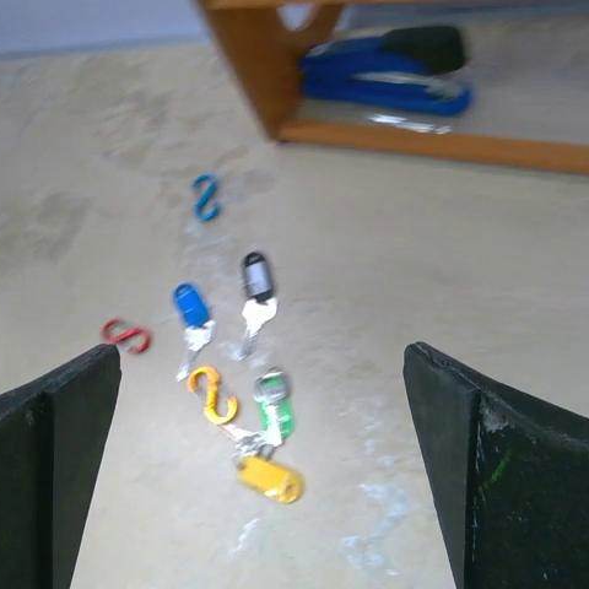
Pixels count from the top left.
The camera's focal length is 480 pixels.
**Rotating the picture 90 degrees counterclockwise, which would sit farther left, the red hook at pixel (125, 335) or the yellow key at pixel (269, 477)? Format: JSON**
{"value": "the red hook"}

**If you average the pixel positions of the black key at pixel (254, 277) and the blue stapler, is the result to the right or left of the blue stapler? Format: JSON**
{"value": "left"}

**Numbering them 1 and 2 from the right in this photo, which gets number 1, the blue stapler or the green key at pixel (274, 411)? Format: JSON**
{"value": "the blue stapler"}

